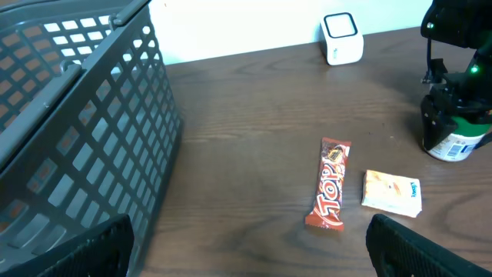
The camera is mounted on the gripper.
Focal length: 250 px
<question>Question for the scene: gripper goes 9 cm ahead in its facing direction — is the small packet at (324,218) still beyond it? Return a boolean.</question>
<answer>True</answer>
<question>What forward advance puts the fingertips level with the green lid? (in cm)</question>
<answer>24.8 cm.</answer>
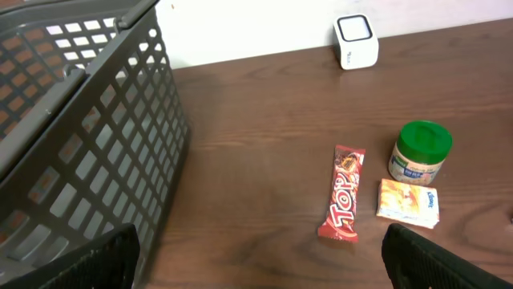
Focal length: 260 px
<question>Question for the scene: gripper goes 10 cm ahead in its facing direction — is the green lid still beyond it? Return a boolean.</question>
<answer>True</answer>
